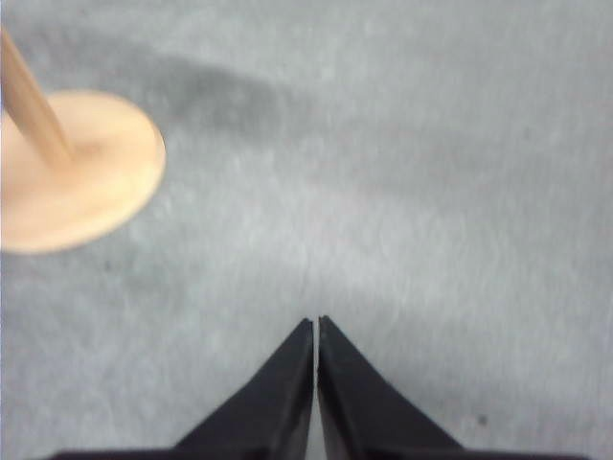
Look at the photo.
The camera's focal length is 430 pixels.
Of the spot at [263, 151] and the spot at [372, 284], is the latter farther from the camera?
no
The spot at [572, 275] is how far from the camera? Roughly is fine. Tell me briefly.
Close to 30 cm.
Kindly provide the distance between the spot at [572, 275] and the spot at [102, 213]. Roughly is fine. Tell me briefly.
Around 33 cm.
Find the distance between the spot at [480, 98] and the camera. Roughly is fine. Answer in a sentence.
I'd estimate 40 cm.
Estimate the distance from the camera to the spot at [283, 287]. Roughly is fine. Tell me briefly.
28 cm or so.
